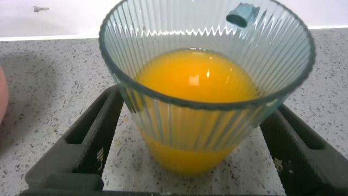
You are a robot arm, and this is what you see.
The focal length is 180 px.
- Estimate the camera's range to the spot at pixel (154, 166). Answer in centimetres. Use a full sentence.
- Relative to the camera, the spot at pixel (154, 166) sits at a depth of 14.2 cm.
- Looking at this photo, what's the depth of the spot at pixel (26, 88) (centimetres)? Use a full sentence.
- From the lens, the spot at pixel (26, 88) is about 18.8 cm away.
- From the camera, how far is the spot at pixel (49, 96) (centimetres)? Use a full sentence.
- Seen from the camera, the spot at pixel (49, 96) lies at a depth of 18.2 cm.
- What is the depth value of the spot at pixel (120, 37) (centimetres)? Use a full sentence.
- In camera coordinates, the spot at pixel (120, 37) has a depth of 8.4 cm.
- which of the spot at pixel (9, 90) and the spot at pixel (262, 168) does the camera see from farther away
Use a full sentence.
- Between the spot at pixel (9, 90) and the spot at pixel (262, 168), the one lying at greater depth is the spot at pixel (9, 90).
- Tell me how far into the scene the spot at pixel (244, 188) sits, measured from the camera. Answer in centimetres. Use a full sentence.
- The camera is separated from the spot at pixel (244, 188) by 13.3 cm.
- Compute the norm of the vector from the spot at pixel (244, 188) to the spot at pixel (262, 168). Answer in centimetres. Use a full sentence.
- Measured in 3D, the distance from the spot at pixel (244, 188) to the spot at pixel (262, 168) is 2.3 cm.
